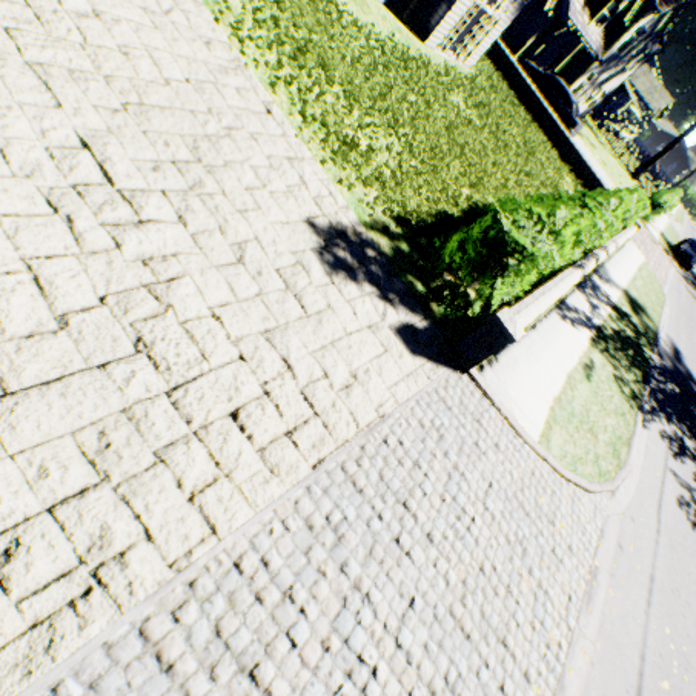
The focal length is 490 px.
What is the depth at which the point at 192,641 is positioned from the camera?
3068 millimetres

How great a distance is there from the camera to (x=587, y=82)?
34758 millimetres

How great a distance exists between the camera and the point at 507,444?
657cm

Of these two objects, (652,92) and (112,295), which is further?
(652,92)

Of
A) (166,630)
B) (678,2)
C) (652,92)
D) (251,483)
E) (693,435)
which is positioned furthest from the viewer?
(652,92)

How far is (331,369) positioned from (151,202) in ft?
7.77

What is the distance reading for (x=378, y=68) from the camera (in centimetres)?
1189

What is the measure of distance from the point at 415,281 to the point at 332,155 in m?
2.42

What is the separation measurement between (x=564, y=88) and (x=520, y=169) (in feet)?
44.5

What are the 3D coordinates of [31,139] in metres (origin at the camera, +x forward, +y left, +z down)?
(4.55, 2.66, -1.75)

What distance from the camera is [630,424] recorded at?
10009 mm

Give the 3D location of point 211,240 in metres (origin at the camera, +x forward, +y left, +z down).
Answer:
(5.24, 1.36, -1.07)

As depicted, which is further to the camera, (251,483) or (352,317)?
(352,317)

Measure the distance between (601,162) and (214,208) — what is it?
37.4 metres

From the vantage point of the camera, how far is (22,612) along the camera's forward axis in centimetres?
271

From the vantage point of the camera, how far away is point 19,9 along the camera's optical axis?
536 cm

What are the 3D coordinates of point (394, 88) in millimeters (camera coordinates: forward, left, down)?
(11768, -1126, -5940)

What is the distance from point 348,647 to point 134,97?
5859 mm

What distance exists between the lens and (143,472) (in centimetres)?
351

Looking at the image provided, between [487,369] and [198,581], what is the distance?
5.24 metres

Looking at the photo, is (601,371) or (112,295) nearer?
(112,295)

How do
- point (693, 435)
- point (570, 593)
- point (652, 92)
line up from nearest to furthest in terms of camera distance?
point (570, 593)
point (693, 435)
point (652, 92)

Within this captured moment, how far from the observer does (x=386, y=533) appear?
4447 mm
